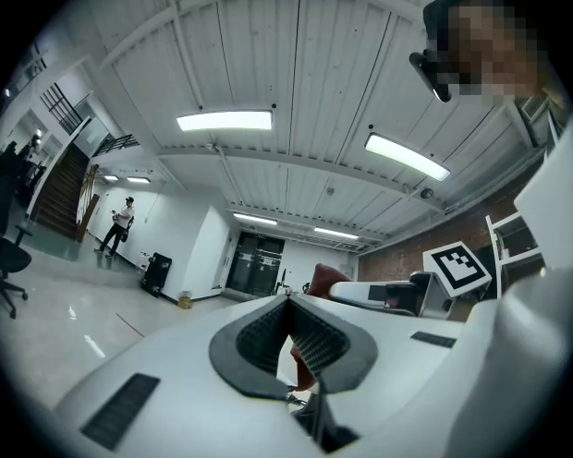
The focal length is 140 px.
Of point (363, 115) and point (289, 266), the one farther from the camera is point (289, 266).
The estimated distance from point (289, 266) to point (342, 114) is 4.7 metres.
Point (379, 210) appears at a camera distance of 2.8 metres.
